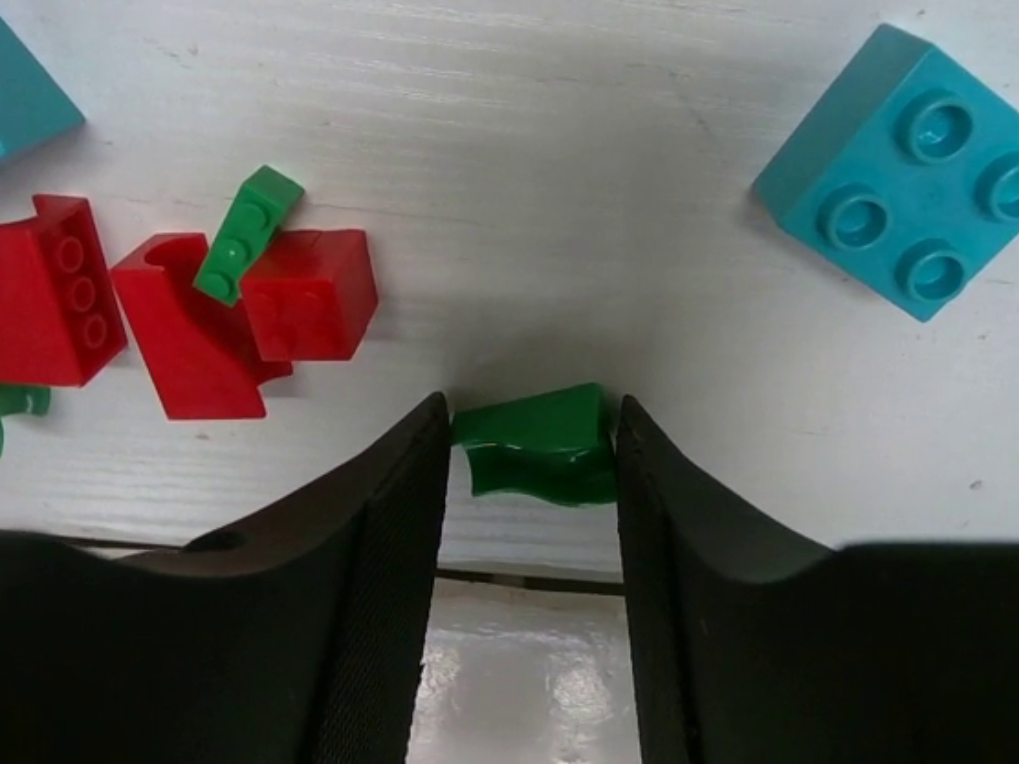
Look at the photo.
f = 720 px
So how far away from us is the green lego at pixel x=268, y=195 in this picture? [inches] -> Close to 4.8 in.
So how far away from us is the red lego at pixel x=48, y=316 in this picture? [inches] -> Close to 4.9 in.
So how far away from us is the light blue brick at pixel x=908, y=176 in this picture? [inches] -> Close to 4.1 in.
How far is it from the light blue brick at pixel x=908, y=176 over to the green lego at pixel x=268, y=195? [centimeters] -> Estimated: 10.2 cm.
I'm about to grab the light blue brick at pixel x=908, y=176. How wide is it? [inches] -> Approximately 1.4 in.
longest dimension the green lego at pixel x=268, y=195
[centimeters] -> 2.5 cm.
